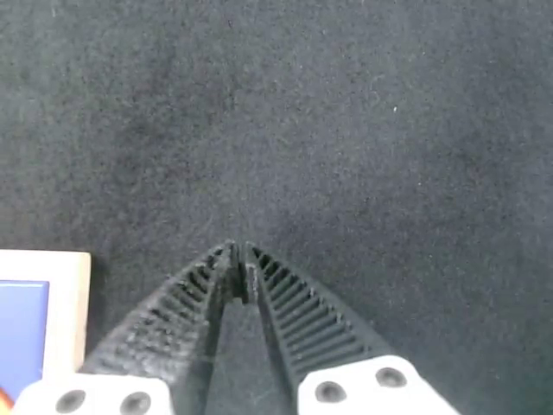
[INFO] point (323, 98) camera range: 15.7 centimeters
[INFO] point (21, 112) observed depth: 15.7 centimeters
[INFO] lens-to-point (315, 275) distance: 14.9 centimeters
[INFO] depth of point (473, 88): 15.8 centimeters
